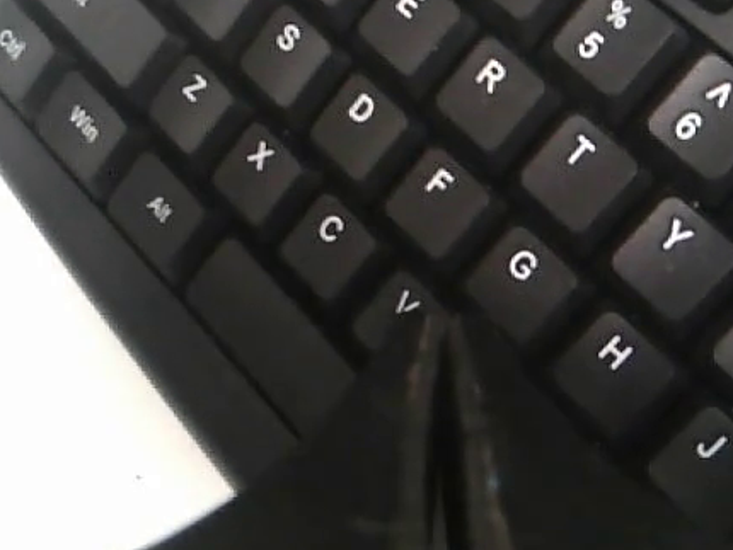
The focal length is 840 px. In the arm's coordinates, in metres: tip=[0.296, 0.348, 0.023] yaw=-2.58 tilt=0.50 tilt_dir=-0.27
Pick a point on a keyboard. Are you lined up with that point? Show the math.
Keyboard: at (609, 80)
Where the gripper would land: (477, 390)
Offset right in the picture: about 0.021 m
Offset up in the picture: about 0.050 m
Picture right, in the arm's axes = (cos(yaw), sin(yaw)) = (cos(-2.58), sin(-2.58)) = (-0.846, -0.533)
Picture up, in the arm's axes = (-sin(yaw), cos(yaw)) = (0.533, -0.846)
Move = offset right * picture right + offset up * picture up = 0.021 * (-0.846, -0.533) + 0.050 * (0.533, -0.846) = (0.009, -0.053) m
New position = tip + move = (0.296, 0.348) + (0.009, -0.053) = (0.305, 0.295) m
Length of the move = sqrt(0.009^2 + (-0.053)^2) = 0.054 m
Lined up (within 0.02 m)? 0.054 >= 0.02, so no
